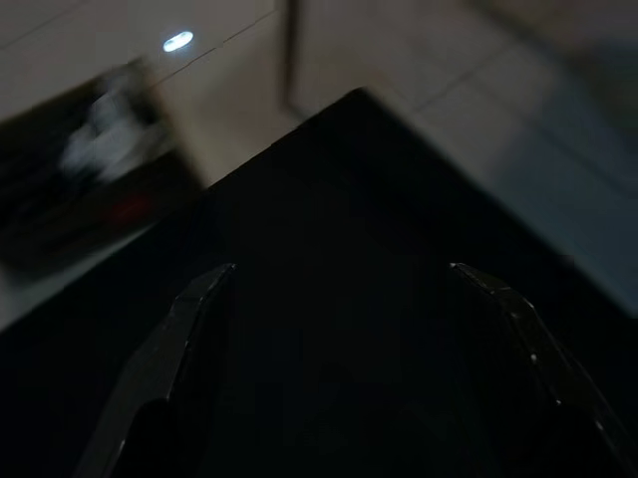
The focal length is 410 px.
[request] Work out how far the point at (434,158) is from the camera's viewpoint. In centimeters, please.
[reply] Approximately 84.3 centimetres.
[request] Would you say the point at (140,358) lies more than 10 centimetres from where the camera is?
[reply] No.
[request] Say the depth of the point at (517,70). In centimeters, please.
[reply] Approximately 91.6 centimetres.
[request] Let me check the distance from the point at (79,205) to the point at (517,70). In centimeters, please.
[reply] Approximately 95.6 centimetres.
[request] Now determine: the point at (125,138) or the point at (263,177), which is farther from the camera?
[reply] The point at (263,177).
